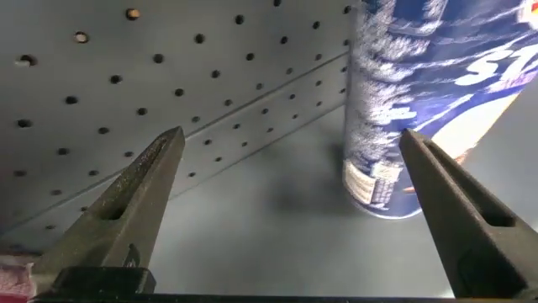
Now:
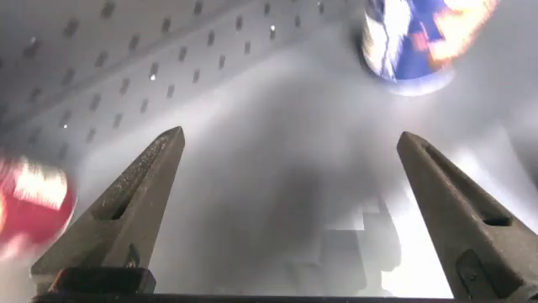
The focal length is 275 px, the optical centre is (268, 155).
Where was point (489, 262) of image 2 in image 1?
on the gripper
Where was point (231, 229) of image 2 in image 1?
out of view
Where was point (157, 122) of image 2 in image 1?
hidden
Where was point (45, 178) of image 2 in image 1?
hidden
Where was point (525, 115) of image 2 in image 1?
out of view
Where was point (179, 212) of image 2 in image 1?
out of view
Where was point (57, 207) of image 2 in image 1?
out of view
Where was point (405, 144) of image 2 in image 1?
on the gripper
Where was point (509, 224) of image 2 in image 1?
on the gripper
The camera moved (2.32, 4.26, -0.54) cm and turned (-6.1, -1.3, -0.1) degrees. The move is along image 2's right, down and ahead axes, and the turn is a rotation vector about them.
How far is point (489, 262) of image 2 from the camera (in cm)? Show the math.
In image 1: it moves with the camera, so can't triangulate
Depth by eye ≈ 7.1 cm
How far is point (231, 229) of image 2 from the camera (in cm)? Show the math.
In image 1: out of view, so can't triangulate
Depth by eye ≈ 17.1 cm
